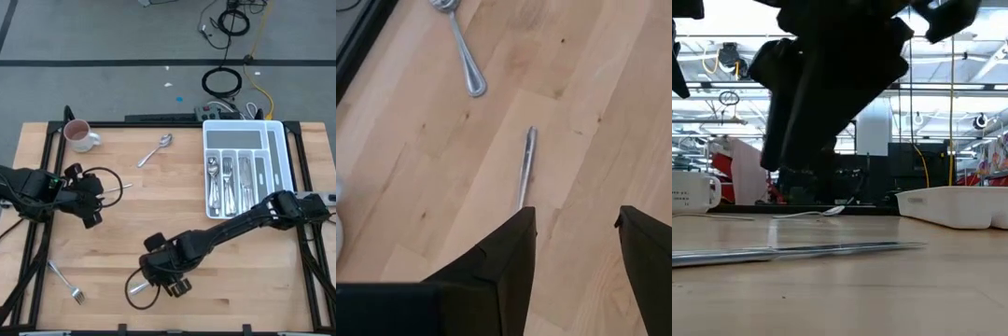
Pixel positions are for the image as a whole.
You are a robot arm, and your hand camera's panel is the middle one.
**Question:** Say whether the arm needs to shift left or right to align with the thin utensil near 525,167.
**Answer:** Left

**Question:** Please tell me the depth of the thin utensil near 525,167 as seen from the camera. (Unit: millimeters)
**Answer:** 293 mm

